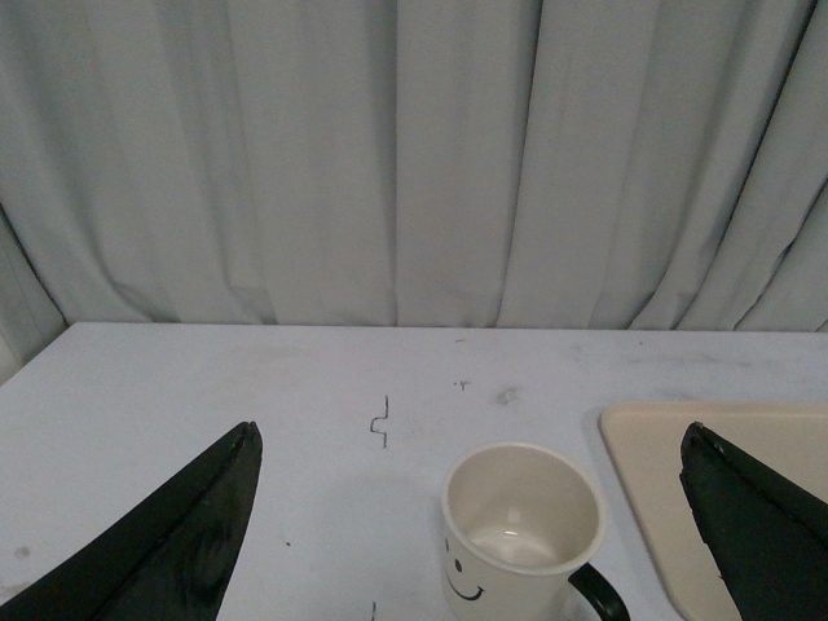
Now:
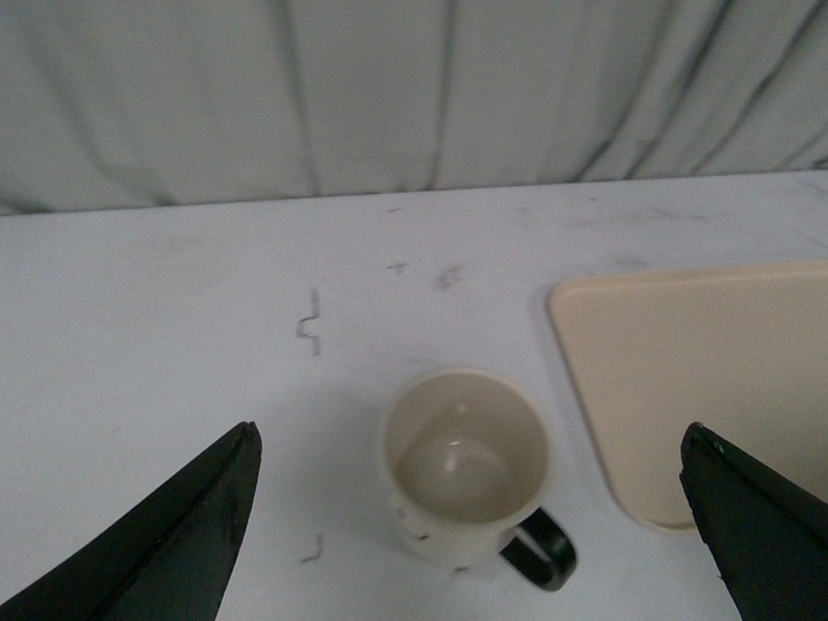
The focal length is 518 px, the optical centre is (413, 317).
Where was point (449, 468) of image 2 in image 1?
[506, 554]
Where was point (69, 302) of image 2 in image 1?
[180, 388]
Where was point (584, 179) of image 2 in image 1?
[632, 327]
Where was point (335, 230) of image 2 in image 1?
[409, 352]
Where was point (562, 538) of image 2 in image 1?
[616, 602]
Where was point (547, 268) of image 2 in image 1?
[600, 395]
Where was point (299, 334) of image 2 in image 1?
[371, 429]
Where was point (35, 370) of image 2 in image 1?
[144, 438]
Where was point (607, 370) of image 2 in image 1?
[659, 485]
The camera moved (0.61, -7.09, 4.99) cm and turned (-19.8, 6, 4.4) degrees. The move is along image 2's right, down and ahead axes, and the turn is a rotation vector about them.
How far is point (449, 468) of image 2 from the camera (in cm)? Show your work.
Same point in image 1: (506, 554)
Lens distortion: small
Without the rotation = (506, 554) rotated by (19.8, -6, -4.4) degrees = (454, 354)
Parallax in y = 354 - 468 = -114 px
Pixels from centre = 354 - 317 = 37 px
Depth = (focal length · move down - pixels from centre · move ahead) / parallax = (518 · (-7.09) - 37 · 4.99) / (-114) = (-3672.62 - 184.63) / (-114) = -3857.25 / (-114) = 33.8 cm
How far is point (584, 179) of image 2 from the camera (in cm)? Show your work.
Same point in image 1: (632, 327)
Lens distortion: small
Without the rotation = (632, 327) rotated by (19.8, -6, -4.4) degrees = (574, 129)
Parallax in y = 129 - 179 = -50 px
Pixels from centre = 129 - 317 = -188 px
Depth = (focal length · move down - pixels from centre · move ahead) / parallax = (518 · (-7.09) - (-188) · 4.99) / (-50) = (-3672.62 - (-938.12)) / (-50) = -2734.5 / (-50) = 54.7 cm
